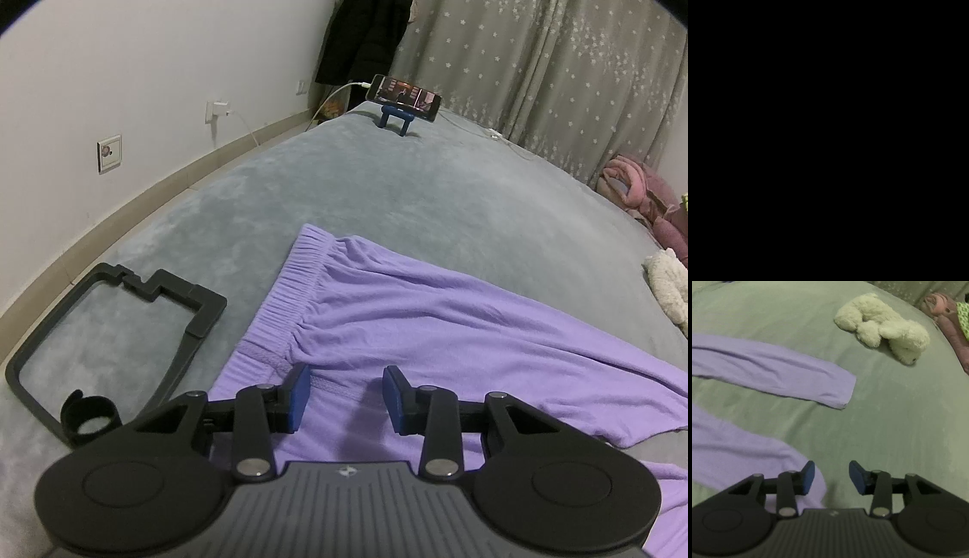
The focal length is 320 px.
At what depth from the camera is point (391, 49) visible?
1516 millimetres

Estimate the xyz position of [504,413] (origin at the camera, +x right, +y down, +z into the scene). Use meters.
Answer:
(0.044, 0.033, 0.077)

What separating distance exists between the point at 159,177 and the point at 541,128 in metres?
2.344

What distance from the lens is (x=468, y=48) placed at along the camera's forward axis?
154.8 centimetres

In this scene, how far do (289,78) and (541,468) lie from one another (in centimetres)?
192.1

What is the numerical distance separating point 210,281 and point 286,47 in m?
1.682

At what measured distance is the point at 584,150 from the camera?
5.636 feet

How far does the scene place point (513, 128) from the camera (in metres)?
1.798

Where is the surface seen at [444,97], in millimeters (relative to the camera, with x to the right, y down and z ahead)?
(671, -1379, 1829)

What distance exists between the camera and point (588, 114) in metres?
1.541

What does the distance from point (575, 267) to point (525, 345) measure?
0.266 m

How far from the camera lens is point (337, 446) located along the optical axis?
0.134m

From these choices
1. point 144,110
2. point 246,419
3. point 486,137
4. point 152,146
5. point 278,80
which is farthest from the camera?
point 278,80

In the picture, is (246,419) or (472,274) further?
(472,274)

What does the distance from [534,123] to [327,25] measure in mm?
1578

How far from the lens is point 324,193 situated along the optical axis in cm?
29.7

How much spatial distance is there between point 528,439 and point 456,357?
0.420 ft

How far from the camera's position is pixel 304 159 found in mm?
348

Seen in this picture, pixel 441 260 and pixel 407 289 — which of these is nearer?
pixel 407 289

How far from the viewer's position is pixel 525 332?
0.232 m

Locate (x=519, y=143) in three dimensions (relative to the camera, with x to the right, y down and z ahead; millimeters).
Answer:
(1247, -1102, 1864)

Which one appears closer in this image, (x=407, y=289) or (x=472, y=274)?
(x=407, y=289)

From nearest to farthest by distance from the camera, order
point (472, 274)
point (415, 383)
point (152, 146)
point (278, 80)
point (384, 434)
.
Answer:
point (384, 434), point (415, 383), point (472, 274), point (152, 146), point (278, 80)
